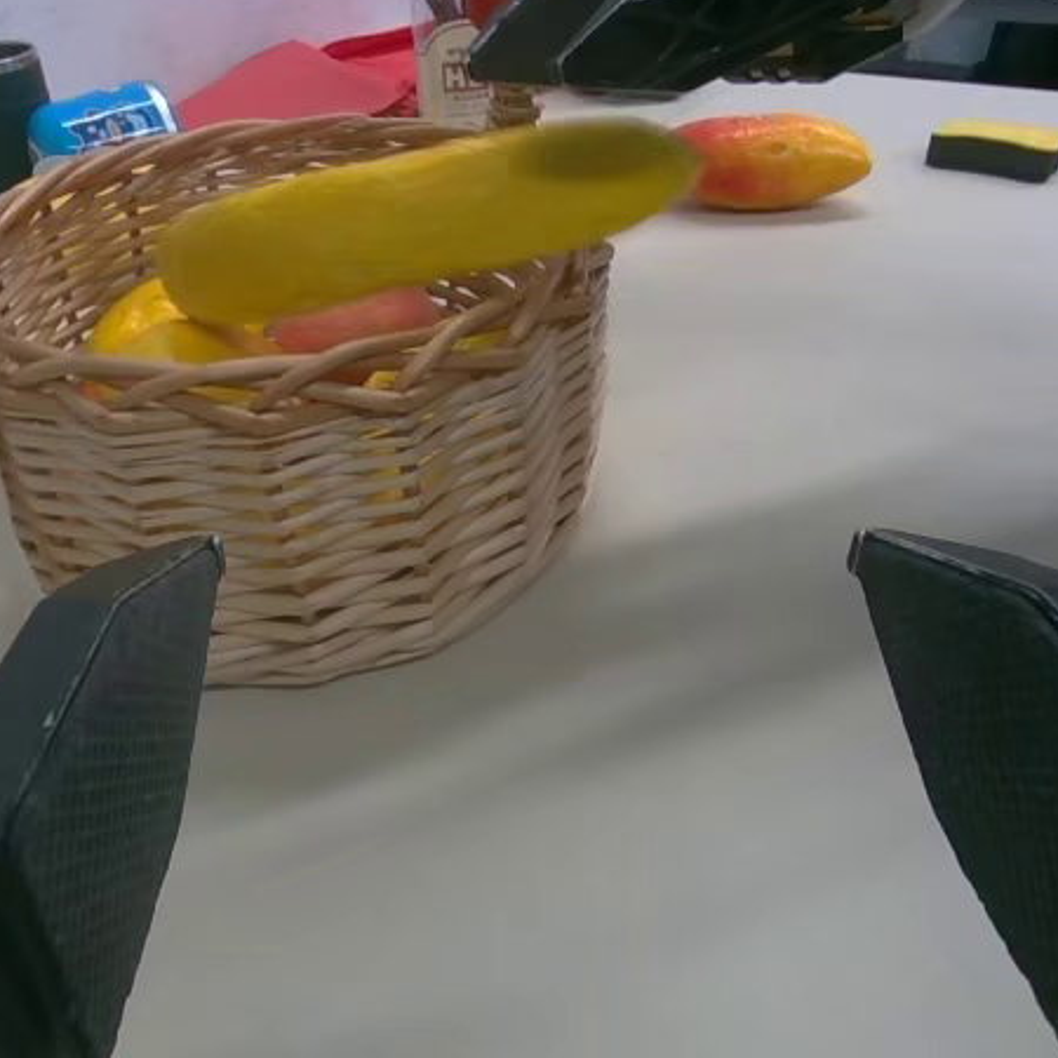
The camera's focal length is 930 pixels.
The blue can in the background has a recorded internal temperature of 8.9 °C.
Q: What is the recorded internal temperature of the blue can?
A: 8.9 °C
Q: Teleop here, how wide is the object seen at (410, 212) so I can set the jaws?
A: around 31 millimeters
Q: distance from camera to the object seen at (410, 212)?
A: around 215 millimeters
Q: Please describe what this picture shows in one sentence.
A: A long yellow object resembling a fruit or vegetable is above a wicker basket of colourful produce-like items on a white table, with dark gripper fingers at both sides and other objects in the background.
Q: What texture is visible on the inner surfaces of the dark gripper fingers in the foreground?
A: The surfaces have a fine, grid-like texture.
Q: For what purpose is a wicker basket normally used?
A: Holding or carrying items
